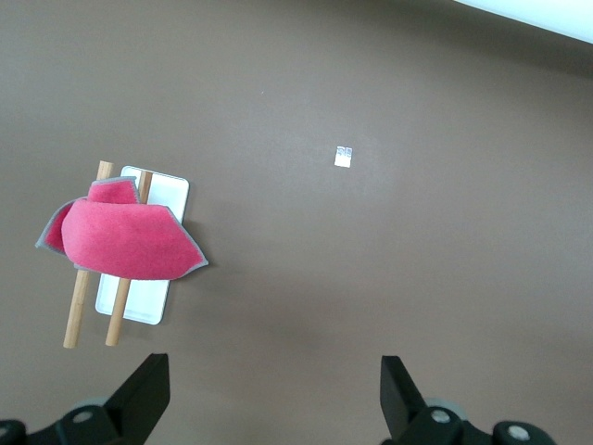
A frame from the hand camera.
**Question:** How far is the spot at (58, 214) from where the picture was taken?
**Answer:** About 46.7 centimetres from the camera.

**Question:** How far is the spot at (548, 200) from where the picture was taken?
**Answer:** About 58.1 centimetres from the camera.

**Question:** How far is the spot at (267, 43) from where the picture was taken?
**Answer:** About 55.4 centimetres from the camera.

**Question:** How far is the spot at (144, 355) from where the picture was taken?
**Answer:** About 58.2 centimetres from the camera.

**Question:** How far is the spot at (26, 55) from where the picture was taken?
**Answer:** About 54.7 centimetres from the camera.

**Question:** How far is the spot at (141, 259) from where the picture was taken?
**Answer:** About 46.4 centimetres from the camera.

